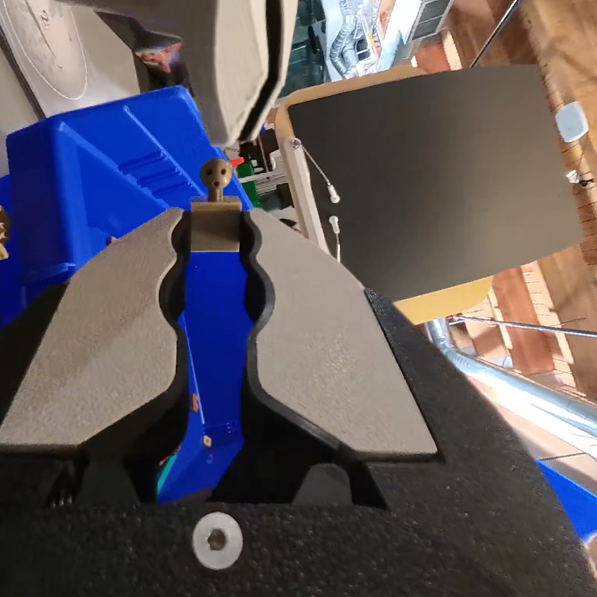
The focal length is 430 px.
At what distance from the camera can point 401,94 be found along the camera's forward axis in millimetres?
592

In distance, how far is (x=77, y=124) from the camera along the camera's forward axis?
0.16m

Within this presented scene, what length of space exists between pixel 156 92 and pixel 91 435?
146mm

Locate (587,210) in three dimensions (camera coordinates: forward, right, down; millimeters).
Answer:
(4219, 2434, -832)

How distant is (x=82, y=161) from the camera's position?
7.03 inches

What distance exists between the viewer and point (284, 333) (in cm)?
8.6

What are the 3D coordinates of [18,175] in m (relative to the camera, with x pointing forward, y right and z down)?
(0.149, -0.113, -0.050)

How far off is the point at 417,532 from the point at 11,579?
0.152 feet

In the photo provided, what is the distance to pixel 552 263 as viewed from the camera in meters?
4.55

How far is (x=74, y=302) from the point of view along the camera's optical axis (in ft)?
0.27

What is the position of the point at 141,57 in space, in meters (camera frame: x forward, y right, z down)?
(0.463, -0.193, -0.296)

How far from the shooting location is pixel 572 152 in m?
4.10

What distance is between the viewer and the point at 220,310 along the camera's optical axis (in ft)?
1.40

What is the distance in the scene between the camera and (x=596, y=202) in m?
4.08
